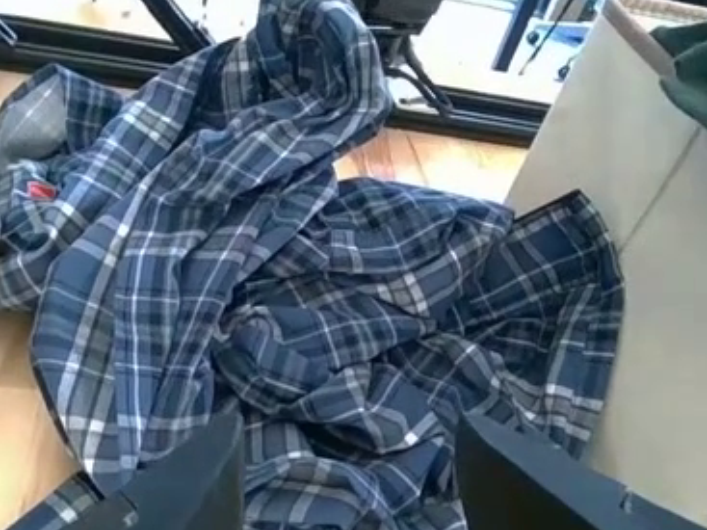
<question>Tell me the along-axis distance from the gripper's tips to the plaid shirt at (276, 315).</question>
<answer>223 millimetres</answer>
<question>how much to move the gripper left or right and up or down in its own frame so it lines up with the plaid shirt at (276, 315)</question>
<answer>Left 23 millimetres, down 53 millimetres</answer>
